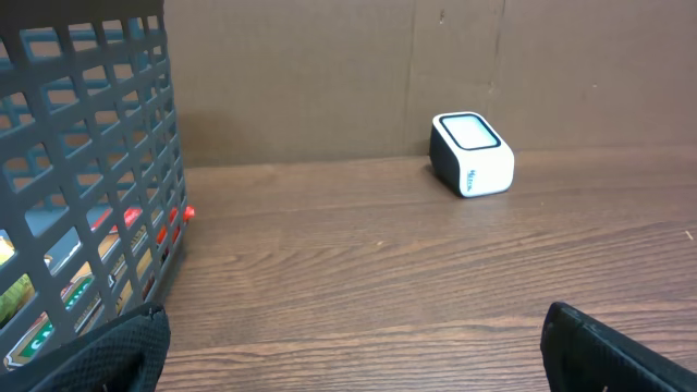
depth at the surface at 401,20 - 21.3 in
deeper object, the surface at 353,44 vs the surface at 347,340 - The surface at 353,44
the surface at 626,228/the surface at 391,274 farther from lens - The surface at 626,228
